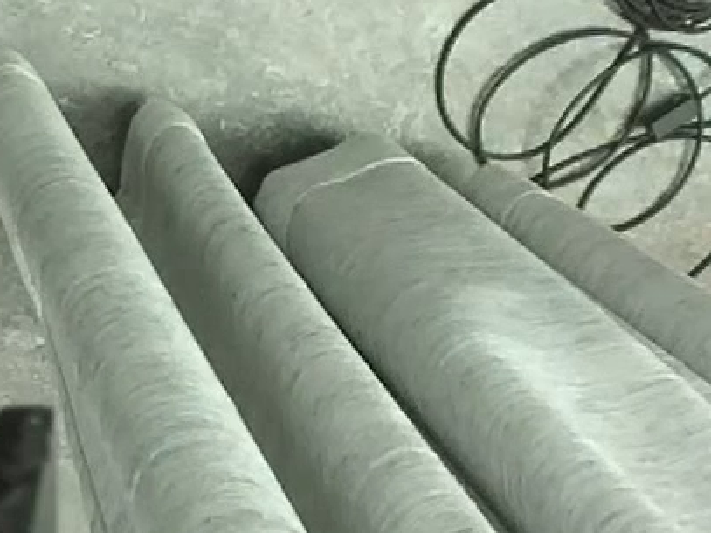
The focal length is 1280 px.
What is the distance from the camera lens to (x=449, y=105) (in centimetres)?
137.9

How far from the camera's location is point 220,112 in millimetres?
1292

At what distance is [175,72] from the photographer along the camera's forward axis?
126.2 centimetres

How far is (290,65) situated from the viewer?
51.26 inches

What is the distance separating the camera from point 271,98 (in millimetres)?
1307

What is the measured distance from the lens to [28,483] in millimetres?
131

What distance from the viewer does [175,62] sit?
4.127 feet

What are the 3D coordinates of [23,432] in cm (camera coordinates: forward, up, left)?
(14.2, -1.9, 3.8)

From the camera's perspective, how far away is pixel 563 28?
1.397 m

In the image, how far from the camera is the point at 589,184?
1.470m

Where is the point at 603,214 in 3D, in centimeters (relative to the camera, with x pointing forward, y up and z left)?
(148.8, 5.8, -26.8)
